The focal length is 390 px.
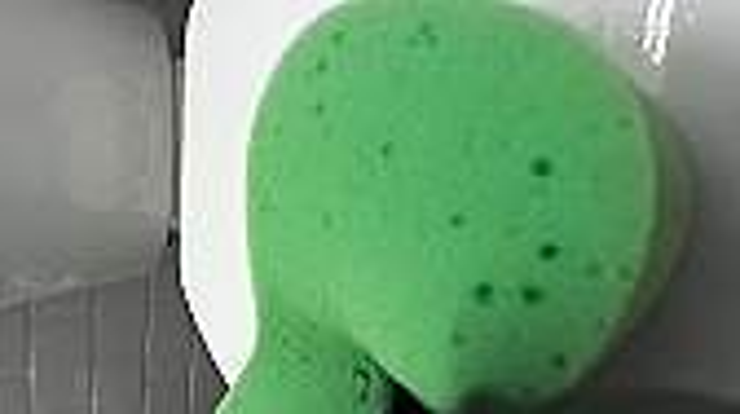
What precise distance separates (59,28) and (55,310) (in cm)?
42.1

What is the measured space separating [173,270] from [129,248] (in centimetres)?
23.0

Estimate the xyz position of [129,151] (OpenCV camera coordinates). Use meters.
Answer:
(-0.246, -0.063, 0.410)

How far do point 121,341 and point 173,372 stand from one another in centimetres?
12.1

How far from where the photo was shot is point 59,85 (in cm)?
37.1

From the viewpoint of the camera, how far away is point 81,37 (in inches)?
15.15

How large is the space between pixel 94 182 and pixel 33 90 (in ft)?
0.323

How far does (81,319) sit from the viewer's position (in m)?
0.602

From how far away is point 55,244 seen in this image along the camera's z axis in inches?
16.04

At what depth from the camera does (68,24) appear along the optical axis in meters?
0.381

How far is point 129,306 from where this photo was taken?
0.645m

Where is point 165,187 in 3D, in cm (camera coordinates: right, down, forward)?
(-22.9, -2.8, 45.2)

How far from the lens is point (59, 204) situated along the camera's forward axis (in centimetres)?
38.8

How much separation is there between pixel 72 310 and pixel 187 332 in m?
0.191

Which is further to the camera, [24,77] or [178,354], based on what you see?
[178,354]

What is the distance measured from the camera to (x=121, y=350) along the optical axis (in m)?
0.650

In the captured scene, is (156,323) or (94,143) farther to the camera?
(156,323)

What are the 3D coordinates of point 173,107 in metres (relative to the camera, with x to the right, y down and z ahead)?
(-0.215, -0.119, 0.444)

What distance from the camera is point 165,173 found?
0.447 m

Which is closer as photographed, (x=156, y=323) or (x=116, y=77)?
(x=116, y=77)

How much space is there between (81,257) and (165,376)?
37.4cm
